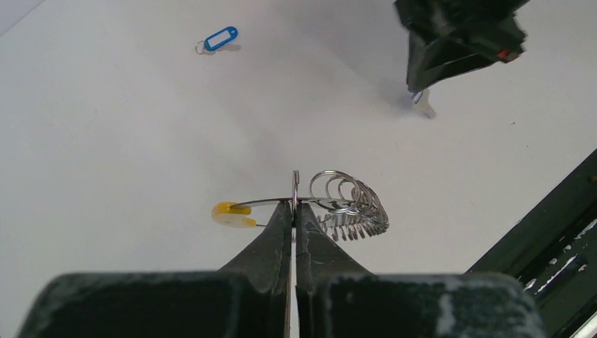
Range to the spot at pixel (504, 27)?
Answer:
Roughly 22.0 cm.
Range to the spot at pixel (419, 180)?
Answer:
Roughly 35.3 cm.
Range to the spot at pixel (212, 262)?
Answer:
Roughly 37.3 cm.
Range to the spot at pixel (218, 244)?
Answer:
Roughly 37.7 cm.
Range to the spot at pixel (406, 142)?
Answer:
Roughly 36.7 cm.
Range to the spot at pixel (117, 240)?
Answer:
Roughly 40.4 cm.
